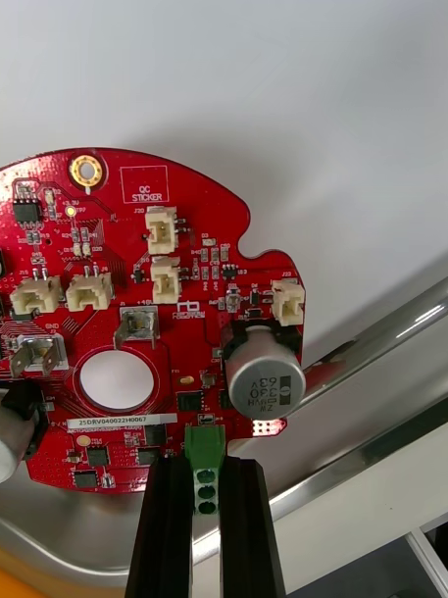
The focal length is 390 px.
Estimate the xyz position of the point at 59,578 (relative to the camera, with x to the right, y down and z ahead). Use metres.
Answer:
(-0.058, 0.099, 0.135)

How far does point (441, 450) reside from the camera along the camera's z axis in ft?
0.57

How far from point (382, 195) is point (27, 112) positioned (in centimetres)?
10.9

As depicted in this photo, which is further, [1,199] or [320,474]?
[320,474]

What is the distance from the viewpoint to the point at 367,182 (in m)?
0.12

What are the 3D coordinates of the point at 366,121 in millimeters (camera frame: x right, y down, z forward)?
(42, -53, 114)

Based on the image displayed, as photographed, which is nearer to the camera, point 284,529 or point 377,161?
point 377,161

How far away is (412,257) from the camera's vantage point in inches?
5.27

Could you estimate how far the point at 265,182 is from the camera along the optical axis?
11.8 cm

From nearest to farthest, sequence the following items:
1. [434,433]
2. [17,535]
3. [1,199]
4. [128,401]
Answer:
[1,199] < [128,401] < [17,535] < [434,433]

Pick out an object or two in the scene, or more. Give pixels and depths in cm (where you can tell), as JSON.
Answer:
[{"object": "green connector", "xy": [205, 447]}, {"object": "board", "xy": [132, 320], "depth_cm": 9.6}, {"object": "tray", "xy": [376, 343], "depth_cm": 14.0}]

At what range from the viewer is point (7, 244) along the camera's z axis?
0.09m

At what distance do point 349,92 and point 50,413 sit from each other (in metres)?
0.12

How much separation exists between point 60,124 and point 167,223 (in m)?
0.05

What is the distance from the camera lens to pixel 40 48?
97 mm

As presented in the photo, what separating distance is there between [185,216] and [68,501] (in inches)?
4.77

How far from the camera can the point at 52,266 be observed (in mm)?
90

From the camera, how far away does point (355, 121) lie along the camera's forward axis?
0.11 metres
